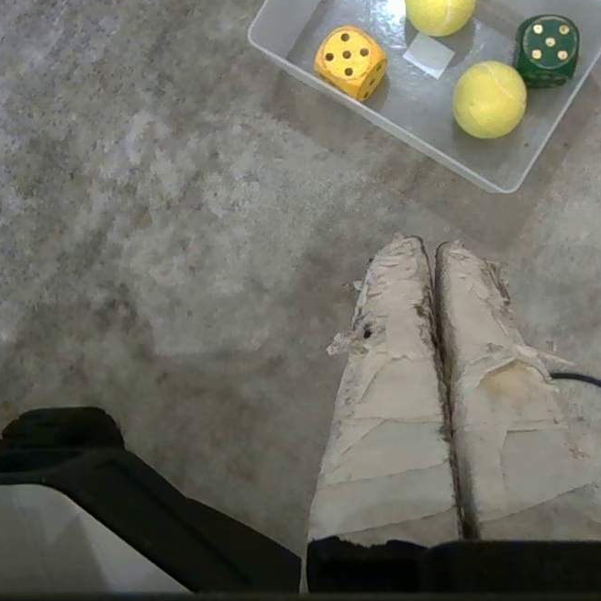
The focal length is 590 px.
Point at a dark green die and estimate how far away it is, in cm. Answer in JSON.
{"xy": [546, 37], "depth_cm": 50.4}
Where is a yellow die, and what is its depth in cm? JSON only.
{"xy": [350, 57], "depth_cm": 51.6}
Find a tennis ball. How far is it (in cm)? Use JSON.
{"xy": [444, 9], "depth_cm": 50.9}
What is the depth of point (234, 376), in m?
0.578
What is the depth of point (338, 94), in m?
0.507
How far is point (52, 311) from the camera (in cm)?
59.0
